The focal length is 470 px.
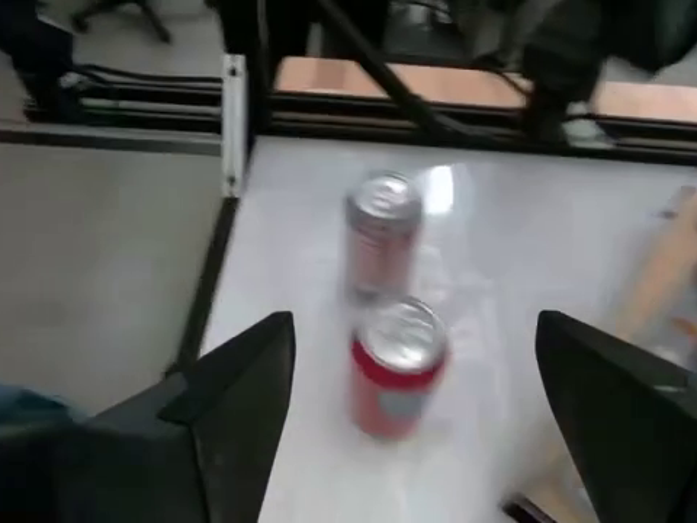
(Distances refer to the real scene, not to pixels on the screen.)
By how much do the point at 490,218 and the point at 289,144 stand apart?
0.263 meters

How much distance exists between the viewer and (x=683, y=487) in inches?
2.31

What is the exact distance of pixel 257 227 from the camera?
1.681ft

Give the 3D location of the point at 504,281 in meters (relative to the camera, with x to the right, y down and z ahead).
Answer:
(0.161, 0.020, 0.477)

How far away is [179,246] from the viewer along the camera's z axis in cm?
147.9

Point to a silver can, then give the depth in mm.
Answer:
(382, 231), 362 mm

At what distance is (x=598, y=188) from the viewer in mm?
563

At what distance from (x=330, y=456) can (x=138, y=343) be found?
105.6cm

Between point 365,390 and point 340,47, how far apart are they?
1.199ft

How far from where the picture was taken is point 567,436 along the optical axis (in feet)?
0.296

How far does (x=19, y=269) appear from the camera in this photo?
1421mm

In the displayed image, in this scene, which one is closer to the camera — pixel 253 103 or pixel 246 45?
pixel 246 45

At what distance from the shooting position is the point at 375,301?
43.3 cm

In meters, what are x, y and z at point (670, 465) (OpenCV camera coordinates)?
(0.044, 0.028, 0.061)

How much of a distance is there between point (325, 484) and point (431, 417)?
0.330 ft

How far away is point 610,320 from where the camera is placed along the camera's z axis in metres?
0.450

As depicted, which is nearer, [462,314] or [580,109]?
[462,314]

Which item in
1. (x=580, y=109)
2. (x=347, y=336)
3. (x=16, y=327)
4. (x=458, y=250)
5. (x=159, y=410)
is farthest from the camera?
(x=16, y=327)
